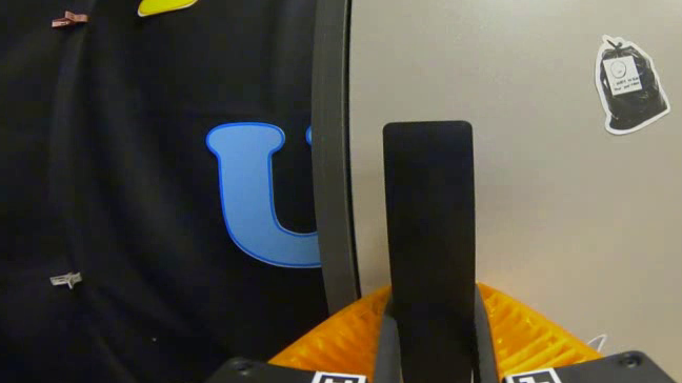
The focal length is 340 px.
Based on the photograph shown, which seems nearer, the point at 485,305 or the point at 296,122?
the point at 485,305

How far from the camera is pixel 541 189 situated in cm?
13.0

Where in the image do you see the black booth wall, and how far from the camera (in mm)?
[156, 189], 621 mm

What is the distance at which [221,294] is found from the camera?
25.39 inches

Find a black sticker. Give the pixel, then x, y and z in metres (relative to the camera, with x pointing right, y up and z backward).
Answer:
[630, 84], at (0.131, 0.053, -0.110)

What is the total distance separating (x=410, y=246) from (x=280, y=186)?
501mm

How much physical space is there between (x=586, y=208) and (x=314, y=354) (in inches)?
5.19

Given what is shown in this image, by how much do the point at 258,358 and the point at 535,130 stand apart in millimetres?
769

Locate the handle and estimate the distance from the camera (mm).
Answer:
(428, 242), 108 mm

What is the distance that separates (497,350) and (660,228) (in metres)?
0.12

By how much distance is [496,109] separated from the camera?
0.423 feet

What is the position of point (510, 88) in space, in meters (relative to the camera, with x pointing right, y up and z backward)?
(0.070, 0.049, -0.126)

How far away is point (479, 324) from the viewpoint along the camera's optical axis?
0.11 m

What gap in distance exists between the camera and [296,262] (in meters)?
0.61

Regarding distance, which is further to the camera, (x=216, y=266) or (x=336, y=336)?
(x=216, y=266)

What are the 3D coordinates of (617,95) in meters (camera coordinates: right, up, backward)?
(0.123, 0.047, -0.113)

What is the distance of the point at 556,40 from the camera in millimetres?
116

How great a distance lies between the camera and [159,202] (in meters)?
0.62

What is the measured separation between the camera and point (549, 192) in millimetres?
130
